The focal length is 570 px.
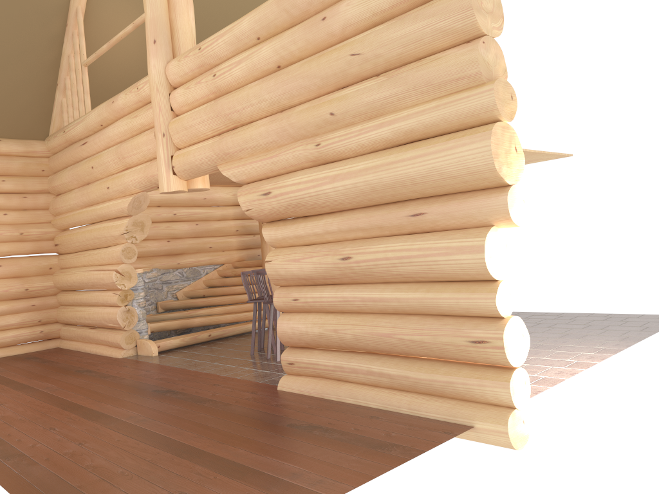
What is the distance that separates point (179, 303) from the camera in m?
11.7

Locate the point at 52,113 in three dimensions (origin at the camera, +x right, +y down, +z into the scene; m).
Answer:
(-5.78, -2.78, 11.90)

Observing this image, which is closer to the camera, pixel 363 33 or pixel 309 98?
pixel 363 33

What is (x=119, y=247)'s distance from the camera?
993 centimetres

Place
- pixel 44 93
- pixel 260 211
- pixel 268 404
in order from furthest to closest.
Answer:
pixel 44 93
pixel 260 211
pixel 268 404

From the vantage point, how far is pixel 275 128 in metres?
6.44

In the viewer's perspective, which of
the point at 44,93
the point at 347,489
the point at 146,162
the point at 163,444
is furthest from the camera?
the point at 44,93

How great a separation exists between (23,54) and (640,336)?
11.6 metres

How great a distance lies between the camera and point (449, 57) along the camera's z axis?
4.76 metres

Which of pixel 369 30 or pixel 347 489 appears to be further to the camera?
pixel 369 30

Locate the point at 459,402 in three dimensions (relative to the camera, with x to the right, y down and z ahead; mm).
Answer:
(1119, 1340, 4901)

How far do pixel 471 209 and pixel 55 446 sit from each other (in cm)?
428

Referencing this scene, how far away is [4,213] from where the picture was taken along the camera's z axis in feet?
37.8

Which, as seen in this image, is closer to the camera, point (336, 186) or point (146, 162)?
point (336, 186)

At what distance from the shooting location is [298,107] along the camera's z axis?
6.22 m

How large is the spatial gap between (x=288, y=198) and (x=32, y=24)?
7.66 meters

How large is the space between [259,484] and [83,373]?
5844 millimetres

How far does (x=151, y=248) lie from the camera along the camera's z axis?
1164 centimetres

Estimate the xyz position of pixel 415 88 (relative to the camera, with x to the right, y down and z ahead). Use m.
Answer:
(0.76, -1.40, 5.02)

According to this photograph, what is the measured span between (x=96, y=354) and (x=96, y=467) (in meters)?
6.48

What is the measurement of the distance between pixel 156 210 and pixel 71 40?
3.63 m

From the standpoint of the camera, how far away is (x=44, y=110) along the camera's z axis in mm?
11758

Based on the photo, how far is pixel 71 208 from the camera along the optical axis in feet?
37.0
